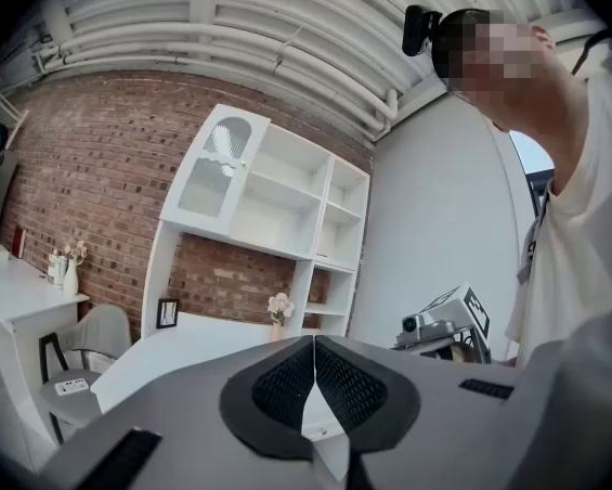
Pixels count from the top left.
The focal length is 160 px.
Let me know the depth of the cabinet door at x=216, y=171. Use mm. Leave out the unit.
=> 640
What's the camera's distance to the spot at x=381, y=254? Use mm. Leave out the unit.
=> 1158
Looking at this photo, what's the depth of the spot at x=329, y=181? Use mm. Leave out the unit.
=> 893
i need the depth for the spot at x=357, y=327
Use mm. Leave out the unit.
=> 1136
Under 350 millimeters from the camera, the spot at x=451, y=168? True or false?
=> False
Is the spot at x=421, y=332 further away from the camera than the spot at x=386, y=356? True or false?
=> True
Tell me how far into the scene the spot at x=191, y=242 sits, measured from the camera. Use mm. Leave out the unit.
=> 838
